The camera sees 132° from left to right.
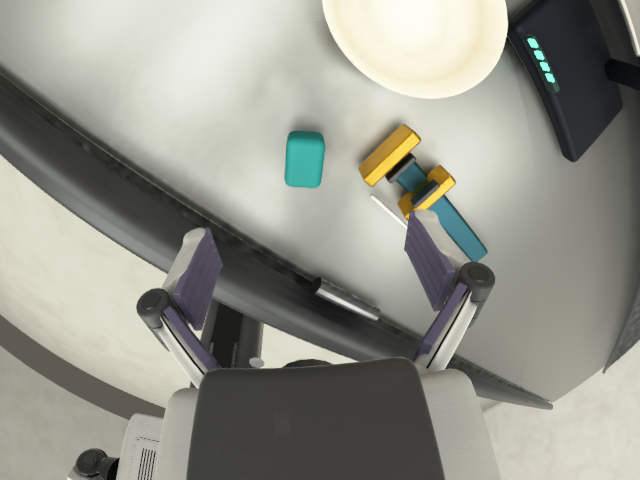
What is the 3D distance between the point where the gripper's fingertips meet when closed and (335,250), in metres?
0.167

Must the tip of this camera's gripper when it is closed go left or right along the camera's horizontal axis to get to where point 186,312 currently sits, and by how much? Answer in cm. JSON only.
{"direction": "left", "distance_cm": 4.9}

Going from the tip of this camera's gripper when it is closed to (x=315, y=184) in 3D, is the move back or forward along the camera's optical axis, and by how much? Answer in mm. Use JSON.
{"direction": "forward", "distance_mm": 82}

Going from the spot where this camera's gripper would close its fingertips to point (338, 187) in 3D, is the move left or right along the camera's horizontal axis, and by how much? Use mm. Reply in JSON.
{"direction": "right", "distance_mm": 22}

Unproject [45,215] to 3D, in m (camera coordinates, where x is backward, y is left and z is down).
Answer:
(-1.124, 1.704, -0.152)

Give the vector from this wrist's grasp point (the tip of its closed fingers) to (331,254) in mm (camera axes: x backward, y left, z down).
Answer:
(-169, -17, 17)

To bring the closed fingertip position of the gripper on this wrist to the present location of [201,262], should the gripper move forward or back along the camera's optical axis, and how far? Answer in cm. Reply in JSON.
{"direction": "back", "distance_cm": 2.2}

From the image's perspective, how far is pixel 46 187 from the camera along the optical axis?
6.77 inches

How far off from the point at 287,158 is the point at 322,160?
0.027 m

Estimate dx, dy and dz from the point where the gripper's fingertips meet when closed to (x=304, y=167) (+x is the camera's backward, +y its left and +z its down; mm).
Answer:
(-72, 7, -54)

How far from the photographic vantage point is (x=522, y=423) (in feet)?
11.440

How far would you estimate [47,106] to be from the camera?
0.551ft

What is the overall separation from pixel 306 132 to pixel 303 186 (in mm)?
44

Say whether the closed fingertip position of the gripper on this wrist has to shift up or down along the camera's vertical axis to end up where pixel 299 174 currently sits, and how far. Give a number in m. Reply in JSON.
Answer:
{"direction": "up", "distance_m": 0.050}

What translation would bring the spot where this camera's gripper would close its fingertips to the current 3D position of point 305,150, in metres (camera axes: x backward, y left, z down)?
(-0.064, 0.006, -0.065)

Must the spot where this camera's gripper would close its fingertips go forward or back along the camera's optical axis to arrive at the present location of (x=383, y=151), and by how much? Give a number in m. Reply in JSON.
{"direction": "forward", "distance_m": 0.078}

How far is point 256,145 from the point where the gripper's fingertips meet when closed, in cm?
13.0

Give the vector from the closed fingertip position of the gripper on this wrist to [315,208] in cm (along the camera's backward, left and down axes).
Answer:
(-13.2, 0.0, -2.9)

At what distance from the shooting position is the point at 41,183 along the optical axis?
0.552 feet
